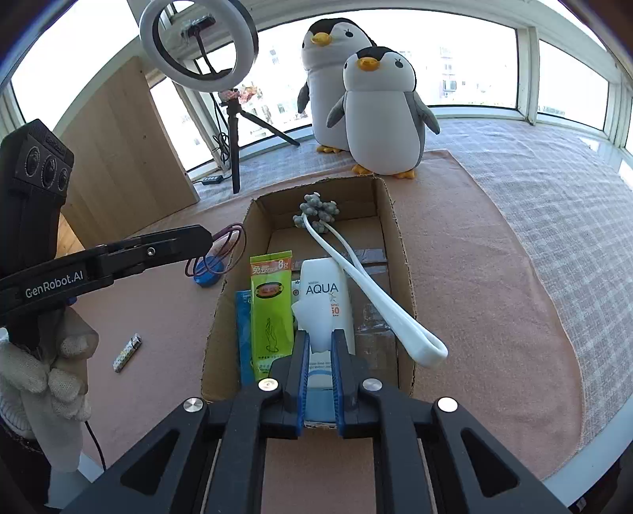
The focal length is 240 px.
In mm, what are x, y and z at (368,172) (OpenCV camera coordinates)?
(84, -169, 374)

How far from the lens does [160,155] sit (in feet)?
1.34

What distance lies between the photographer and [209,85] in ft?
1.04

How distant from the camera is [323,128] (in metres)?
0.42

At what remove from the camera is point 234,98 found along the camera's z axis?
0.36 m

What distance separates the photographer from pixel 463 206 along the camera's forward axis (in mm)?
291

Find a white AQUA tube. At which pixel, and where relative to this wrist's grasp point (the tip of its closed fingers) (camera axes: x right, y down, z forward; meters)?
(326, 293), offset (0.007, -0.021, 0.077)

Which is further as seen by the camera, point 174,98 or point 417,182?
point 174,98

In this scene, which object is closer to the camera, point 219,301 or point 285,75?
point 219,301

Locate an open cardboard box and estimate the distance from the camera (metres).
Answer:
(400, 253), 0.206 metres

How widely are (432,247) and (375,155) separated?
0.17m

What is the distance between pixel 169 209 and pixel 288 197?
1.269ft

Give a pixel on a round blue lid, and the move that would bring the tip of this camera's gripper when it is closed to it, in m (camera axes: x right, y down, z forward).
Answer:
[208, 275], offset (-0.158, -0.035, 0.196)

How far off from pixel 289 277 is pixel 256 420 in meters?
0.17

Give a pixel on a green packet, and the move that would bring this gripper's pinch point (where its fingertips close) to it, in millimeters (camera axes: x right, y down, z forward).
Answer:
[271,308], offset (-43, -5, 91)

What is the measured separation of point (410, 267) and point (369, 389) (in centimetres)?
21.3

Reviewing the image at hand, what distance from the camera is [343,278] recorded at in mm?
214

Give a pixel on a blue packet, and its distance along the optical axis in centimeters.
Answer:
(241, 328), 23.6 centimeters

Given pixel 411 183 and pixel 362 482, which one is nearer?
pixel 362 482

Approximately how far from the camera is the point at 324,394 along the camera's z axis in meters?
0.17

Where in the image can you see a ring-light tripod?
(235, 150)

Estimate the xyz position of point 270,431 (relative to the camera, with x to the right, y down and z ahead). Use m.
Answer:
(-0.015, 0.050, 0.065)

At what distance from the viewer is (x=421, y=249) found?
272mm
